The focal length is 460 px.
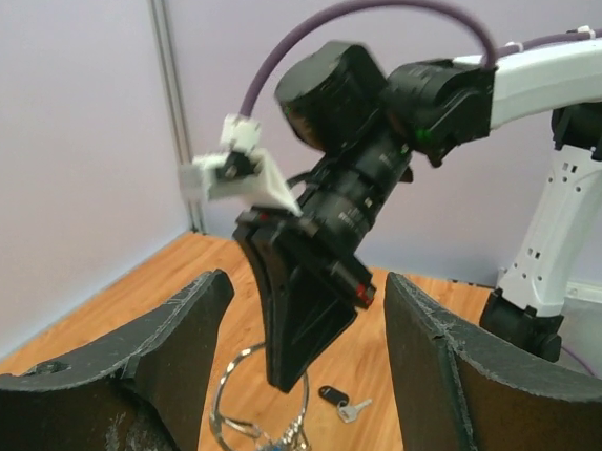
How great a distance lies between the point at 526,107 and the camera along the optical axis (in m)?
0.38

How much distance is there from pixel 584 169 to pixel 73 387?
54.2 cm

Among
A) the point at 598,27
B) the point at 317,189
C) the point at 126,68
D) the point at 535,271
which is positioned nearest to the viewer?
the point at 317,189

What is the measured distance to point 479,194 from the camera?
0.84 m

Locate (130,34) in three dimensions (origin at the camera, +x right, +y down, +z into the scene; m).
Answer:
(-0.340, -0.383, 0.906)

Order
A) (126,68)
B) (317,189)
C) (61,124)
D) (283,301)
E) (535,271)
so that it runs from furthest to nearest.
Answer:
1. (126,68)
2. (61,124)
3. (535,271)
4. (317,189)
5. (283,301)

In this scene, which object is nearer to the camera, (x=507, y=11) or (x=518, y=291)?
(x=518, y=291)

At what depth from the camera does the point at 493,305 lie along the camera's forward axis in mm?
565

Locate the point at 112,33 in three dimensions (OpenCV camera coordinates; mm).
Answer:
(-359, -369, 868)

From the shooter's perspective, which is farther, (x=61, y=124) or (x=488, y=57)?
(x=61, y=124)

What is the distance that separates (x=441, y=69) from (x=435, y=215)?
1.891ft

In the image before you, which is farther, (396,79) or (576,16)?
(576,16)

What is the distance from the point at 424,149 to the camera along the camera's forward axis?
34.4 cm

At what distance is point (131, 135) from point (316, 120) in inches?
29.18

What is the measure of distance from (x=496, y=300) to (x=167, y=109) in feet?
2.64

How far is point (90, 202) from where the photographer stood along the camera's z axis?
0.88 metres

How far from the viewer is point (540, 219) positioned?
0.52 m

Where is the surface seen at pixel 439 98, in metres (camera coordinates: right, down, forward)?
(0.101, -0.093, 0.330)

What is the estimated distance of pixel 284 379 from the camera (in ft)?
1.06

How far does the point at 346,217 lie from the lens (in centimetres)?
32.2

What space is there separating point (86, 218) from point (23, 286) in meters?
0.17

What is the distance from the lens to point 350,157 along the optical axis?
1.102 ft

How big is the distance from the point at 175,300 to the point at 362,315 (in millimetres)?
701
